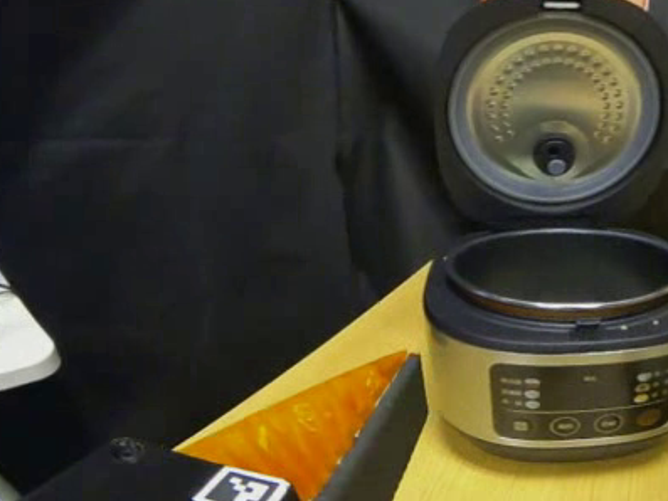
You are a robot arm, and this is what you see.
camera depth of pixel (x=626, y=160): 0.41 m
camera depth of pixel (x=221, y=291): 0.93 m
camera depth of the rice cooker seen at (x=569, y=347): 0.28 m
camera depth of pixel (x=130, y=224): 0.84 m
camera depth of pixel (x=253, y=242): 0.93 m
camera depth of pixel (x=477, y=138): 0.45 m
